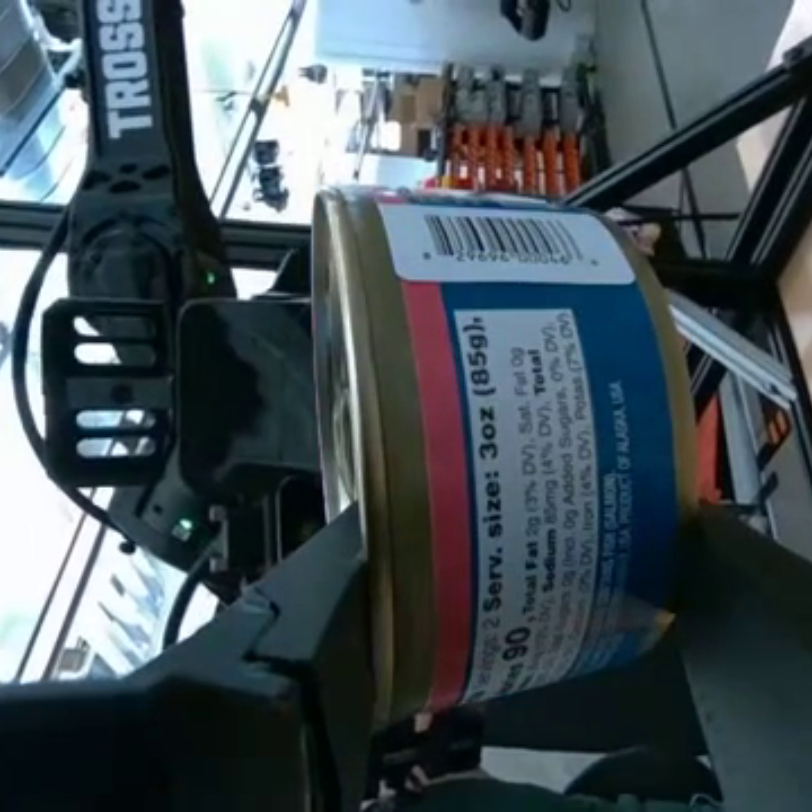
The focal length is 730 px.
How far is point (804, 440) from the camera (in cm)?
53.1
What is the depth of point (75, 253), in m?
0.308
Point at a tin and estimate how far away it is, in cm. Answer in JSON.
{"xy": [506, 409], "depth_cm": 8.8}
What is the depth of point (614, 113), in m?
4.127
